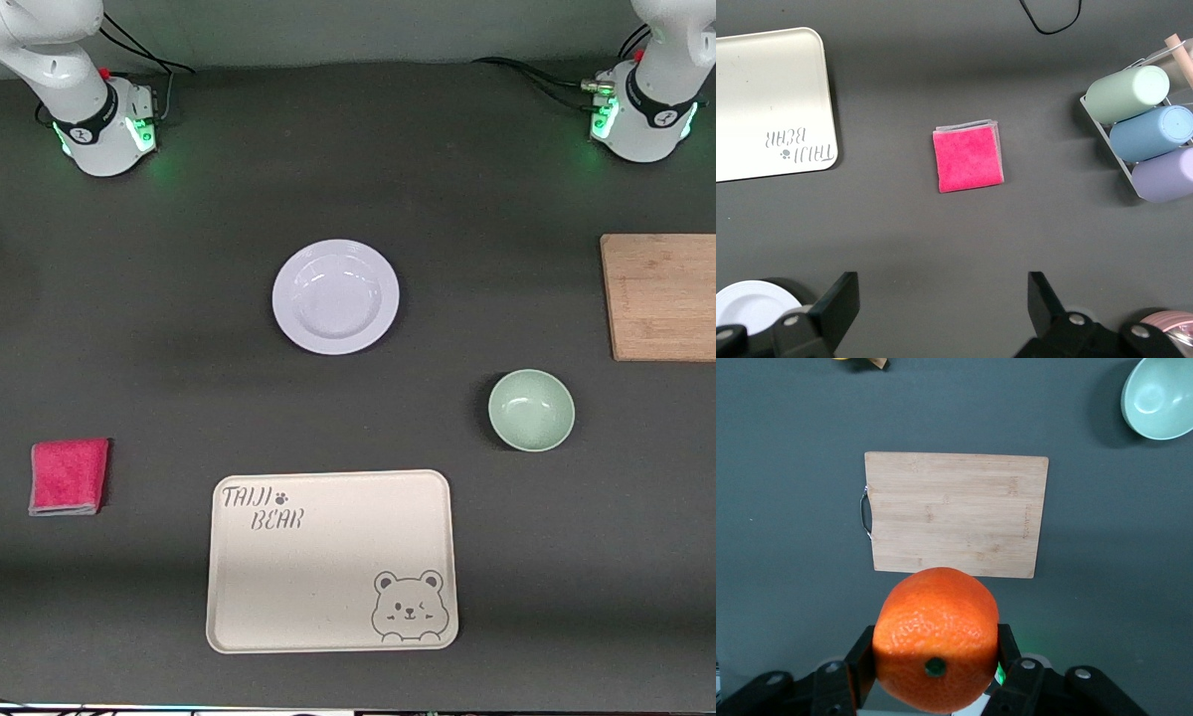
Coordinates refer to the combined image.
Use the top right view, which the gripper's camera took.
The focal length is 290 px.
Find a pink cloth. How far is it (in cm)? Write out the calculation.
Pixel: (968, 158)
Opposite edges: (963, 124), (972, 189)
Span in pixels = √((972 − 963)² + (189 − 124)²) = 66 px
Actual span ≈ 12.1 cm
Distance from the camera = focal length × actual span ÷ span in pixels = 290 × 12.1 ÷ 66 = 53.2 cm
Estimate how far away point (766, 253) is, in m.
0.577
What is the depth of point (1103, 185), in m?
0.547
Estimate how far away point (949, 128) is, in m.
0.541
